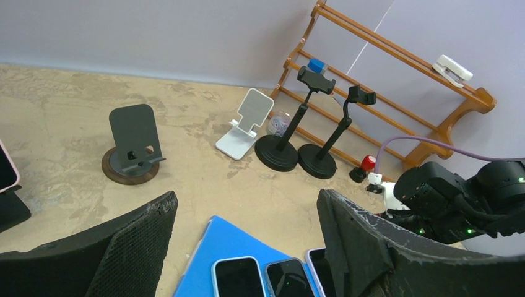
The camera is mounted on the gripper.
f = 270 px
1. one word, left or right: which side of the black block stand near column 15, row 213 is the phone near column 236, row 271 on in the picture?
right
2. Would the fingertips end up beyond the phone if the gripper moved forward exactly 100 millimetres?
yes
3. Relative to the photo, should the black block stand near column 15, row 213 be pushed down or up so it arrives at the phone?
down
